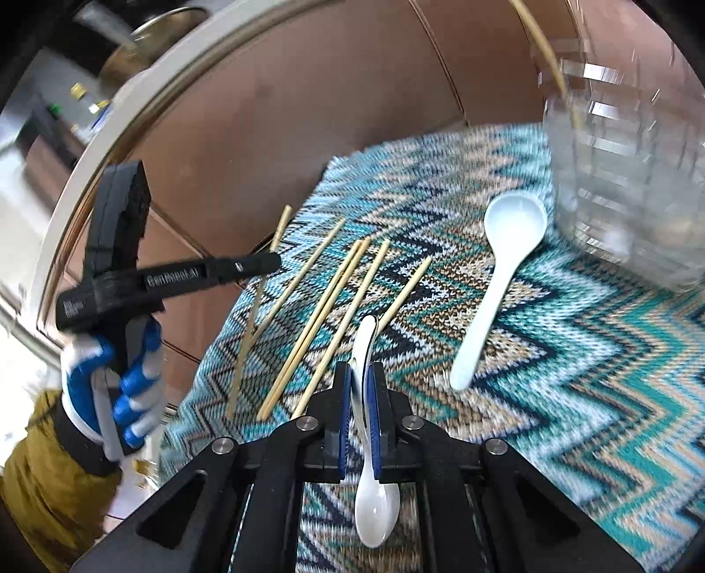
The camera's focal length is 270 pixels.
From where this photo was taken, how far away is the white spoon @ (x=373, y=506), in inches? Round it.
Approximately 4 in
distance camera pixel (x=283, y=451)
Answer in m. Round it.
Approximately 0.06 m
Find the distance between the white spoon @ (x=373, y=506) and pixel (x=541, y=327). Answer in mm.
Approximately 135 mm
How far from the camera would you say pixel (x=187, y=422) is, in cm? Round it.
Approximately 25 cm
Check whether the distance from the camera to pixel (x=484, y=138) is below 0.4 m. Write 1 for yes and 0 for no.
1
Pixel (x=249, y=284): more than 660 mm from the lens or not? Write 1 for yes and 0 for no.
0
